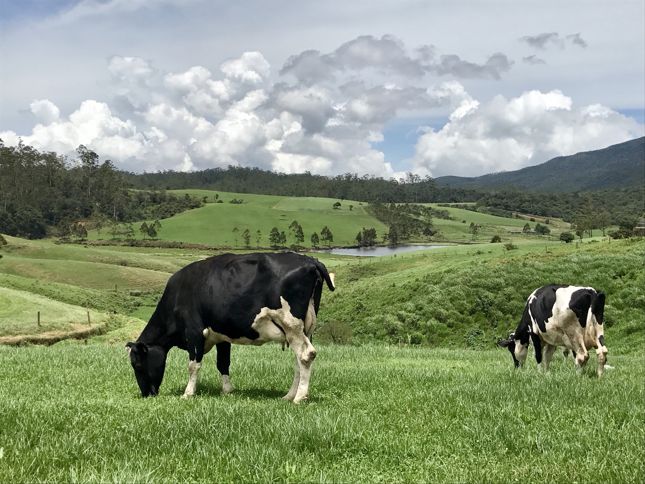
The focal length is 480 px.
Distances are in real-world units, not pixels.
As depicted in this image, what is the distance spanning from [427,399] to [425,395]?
0.23 meters

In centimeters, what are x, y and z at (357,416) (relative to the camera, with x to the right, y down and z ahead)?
(49, 247, 687)

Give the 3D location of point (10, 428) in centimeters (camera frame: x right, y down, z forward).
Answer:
(-382, 229, 594)

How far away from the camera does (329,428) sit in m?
5.85

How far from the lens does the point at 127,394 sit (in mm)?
9086

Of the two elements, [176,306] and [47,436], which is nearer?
[47,436]

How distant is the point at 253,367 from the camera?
11578 mm

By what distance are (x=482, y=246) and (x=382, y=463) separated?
73.8 m

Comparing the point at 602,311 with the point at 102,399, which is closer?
the point at 102,399

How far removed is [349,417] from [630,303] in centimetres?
2683

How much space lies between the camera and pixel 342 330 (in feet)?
96.6

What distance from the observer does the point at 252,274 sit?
8562 mm

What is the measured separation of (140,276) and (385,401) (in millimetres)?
74908

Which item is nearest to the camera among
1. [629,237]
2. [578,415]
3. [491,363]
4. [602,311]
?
[578,415]

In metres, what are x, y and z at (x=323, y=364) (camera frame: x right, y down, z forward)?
(0.01, 3.20, 12.70)

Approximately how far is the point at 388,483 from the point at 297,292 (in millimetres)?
3998

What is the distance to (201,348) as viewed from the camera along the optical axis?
8.98 metres

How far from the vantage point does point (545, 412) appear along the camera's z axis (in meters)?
7.06

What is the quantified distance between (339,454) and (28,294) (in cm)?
4970

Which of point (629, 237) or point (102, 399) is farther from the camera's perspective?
point (629, 237)

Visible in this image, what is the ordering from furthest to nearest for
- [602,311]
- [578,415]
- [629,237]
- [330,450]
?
[629,237]
[602,311]
[578,415]
[330,450]

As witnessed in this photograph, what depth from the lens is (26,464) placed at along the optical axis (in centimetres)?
487

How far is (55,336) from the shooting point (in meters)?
32.6
